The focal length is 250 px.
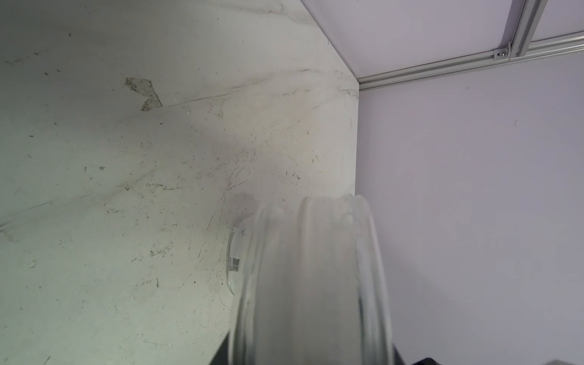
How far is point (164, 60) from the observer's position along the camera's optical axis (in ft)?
0.843

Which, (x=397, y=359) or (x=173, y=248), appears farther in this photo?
(x=173, y=248)

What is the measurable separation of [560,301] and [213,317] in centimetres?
69.3

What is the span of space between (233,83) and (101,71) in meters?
0.146

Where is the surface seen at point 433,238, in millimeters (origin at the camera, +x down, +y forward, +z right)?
(139, 653, 376)

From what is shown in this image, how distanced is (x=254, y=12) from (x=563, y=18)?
0.631m

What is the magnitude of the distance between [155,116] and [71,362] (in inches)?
7.59

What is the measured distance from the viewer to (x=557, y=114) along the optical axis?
0.529m

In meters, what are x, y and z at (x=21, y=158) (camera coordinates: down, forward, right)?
(-0.016, 0.180, -0.178)

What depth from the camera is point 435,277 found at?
64.3 centimetres

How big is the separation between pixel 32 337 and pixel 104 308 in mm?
40

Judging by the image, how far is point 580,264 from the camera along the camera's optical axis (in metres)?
0.494

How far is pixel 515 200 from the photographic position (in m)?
0.561

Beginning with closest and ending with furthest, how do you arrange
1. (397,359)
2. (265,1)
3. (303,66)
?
(397,359) → (265,1) → (303,66)

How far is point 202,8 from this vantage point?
0.959 feet

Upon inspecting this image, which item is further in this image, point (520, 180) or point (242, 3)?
point (520, 180)

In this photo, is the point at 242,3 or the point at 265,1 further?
the point at 265,1

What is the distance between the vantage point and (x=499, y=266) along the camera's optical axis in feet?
1.869

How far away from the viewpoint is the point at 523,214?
0.551m

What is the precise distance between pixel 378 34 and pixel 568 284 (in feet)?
2.159

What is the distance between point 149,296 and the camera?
250 mm

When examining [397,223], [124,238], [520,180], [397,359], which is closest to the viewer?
[397,359]

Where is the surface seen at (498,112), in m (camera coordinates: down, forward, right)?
(-0.164, 0.591, 0.518)
